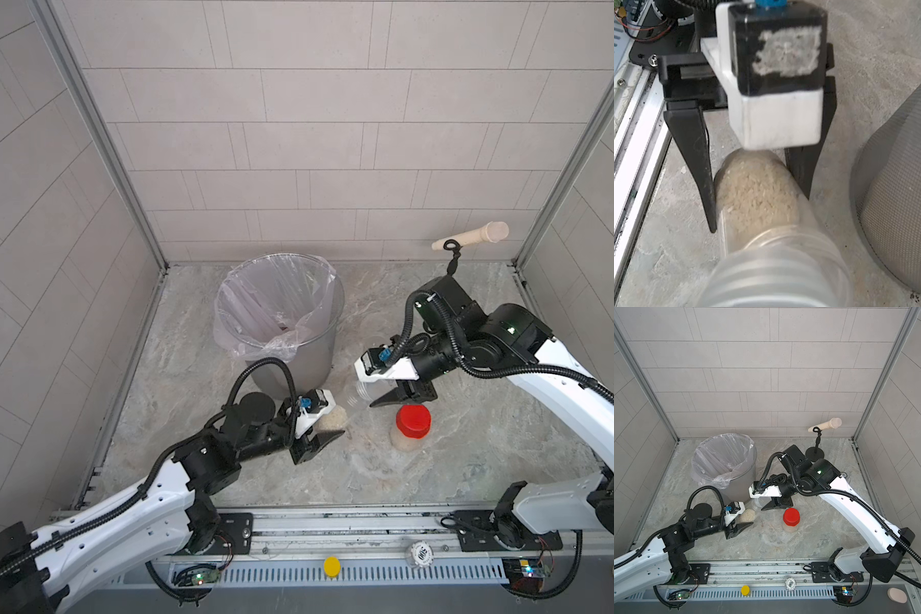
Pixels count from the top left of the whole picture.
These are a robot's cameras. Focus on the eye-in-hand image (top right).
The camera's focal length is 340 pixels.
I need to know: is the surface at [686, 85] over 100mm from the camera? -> Yes.
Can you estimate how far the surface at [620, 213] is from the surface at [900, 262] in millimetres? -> 311mm.
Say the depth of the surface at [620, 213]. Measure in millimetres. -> 390mm.
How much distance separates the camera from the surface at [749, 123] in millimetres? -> 121mm.
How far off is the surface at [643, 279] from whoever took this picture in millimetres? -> 376mm.
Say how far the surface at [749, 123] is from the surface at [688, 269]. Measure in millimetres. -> 306mm.
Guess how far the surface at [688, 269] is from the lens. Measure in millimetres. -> 385mm.
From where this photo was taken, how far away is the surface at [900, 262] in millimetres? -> 365mm.
